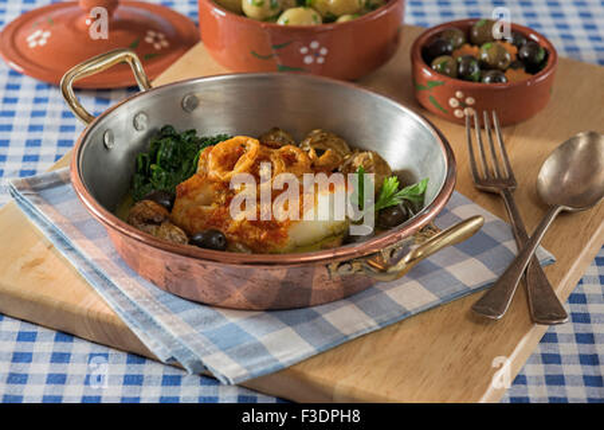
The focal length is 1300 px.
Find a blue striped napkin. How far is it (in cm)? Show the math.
Pixel: (259, 331)
Edge pixels: (26, 214), (549, 262)
Apparent size = √((549 − 26)² + (262 − 214)²) = 525 px
Real size ≈ 29.7 cm
Distance from the camera = focal length × real size / apparent size = 1300 × 29.7 / 525 = 73.5 cm
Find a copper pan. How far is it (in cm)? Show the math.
Pixel: (254, 118)
Edge pixels: (73, 155), (479, 219)
Apparent size = √((479 − 73)² + (219 − 155)²) = 411 px
Real size ≈ 25.2 cm
Distance from the camera = focal length × real size / apparent size = 1300 × 25.2 / 411 = 79.7 cm
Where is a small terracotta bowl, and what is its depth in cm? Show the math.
Pixel: (479, 93)
Edge pixels: (414, 79), (550, 89)
Apparent size = √((550 − 414)² + (89 − 79)²) = 136 px
Real size ≈ 9.4 cm
Distance from the camera = focal length × real size / apparent size = 1300 × 9.4 / 136 = 89.9 cm
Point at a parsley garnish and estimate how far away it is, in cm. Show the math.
Pixel: (389, 192)
Edge pixels: (353, 191), (424, 194)
Apparent size = √((424 − 353)² + (194 − 191)²) = 71 px
Real size ≈ 4.3 cm
Distance from the camera = focal length × real size / apparent size = 1300 × 4.3 / 71 = 78.7 cm
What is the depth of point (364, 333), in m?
0.72
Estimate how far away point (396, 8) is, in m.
0.91
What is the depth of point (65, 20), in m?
1.00
